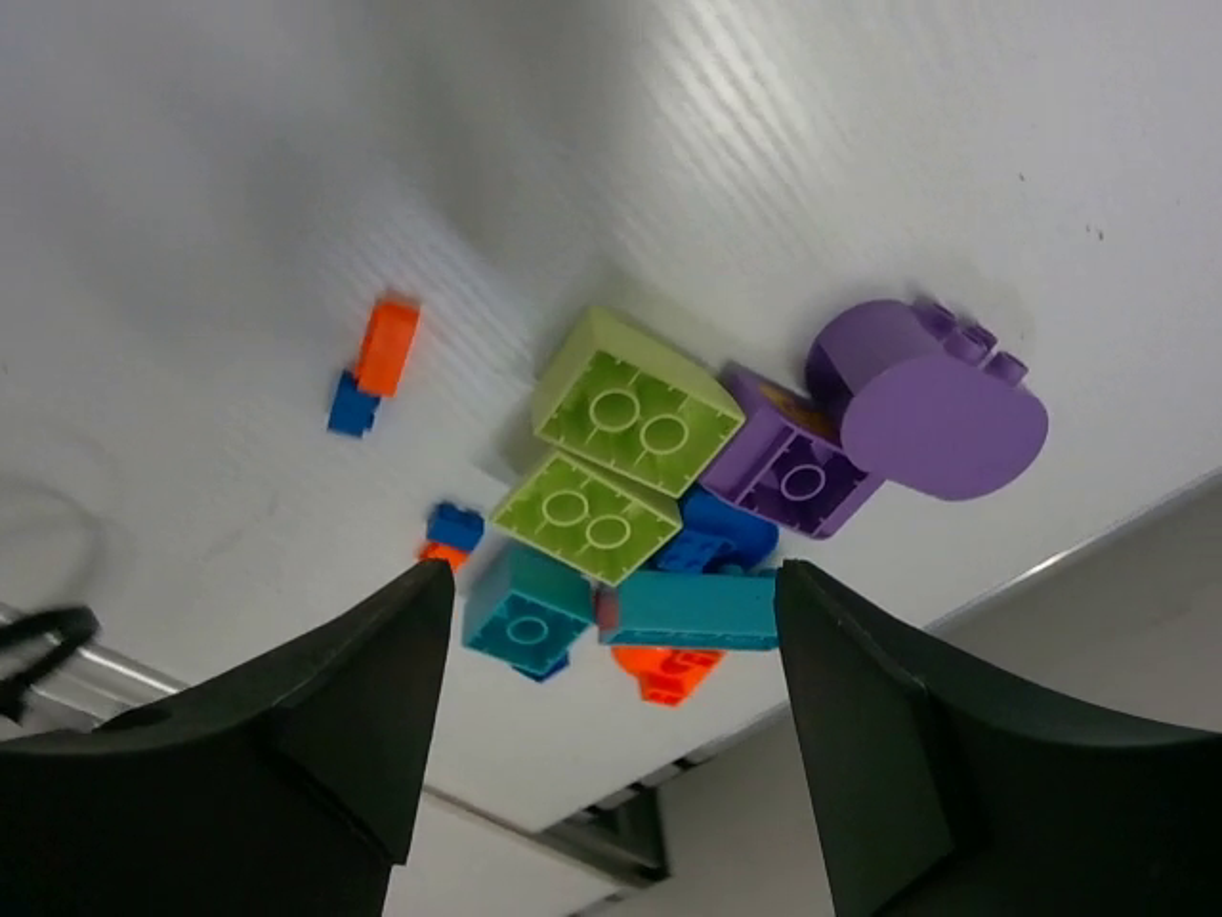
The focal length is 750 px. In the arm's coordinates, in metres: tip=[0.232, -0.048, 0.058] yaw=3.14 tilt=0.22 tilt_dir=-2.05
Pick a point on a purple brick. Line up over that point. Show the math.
Purple brick: at (787, 472)
Where the gripper would land: (588, 414)
Error right in the image ≈ 0.056 m
Error up in the image ≈ -0.023 m
Image right, in the arm's axes = (cos(yaw), sin(yaw)) = (cos(3.14), sin(3.14)) = (-1.000, 0.002)
Image up, in the arm's axes = (-sin(yaw), cos(yaw)) = (-0.002, -1.000)
Move = error right × image right + error up × image up = 0.056 × (-1.000, 0.002) + (-0.023) × (-0.002, -1.000) = (-0.056, 0.023) m
Target = tip + move = (0.232, -0.048) + (-0.056, 0.023) = (0.176, -0.025) m
Distance to move = √((-0.056)² + 0.023²) = 0.061 m
Lined up to begin with (within 0.02 m)? 0.061 ≥ 0.02, so no
